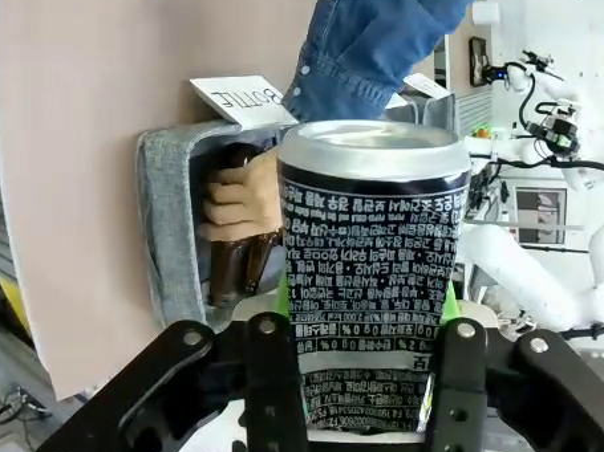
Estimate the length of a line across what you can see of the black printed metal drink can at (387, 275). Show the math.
Actual size ~ 3.9 cm
Opposite edges: (287, 275), (450, 275)
Apparent size = 450 - 287 = 163 px
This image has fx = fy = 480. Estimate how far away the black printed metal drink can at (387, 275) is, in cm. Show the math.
Depth = focal length * actual size / apparent size = 480 * 3.9 / 163 = 11.5 cm
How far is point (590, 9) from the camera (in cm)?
320.0
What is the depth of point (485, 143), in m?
2.27
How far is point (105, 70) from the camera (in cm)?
43.8
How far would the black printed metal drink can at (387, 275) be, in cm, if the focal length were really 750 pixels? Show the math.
Depth = focal length * actual size / apparent size = 750 * 3.9 / 163 = 17.9 cm
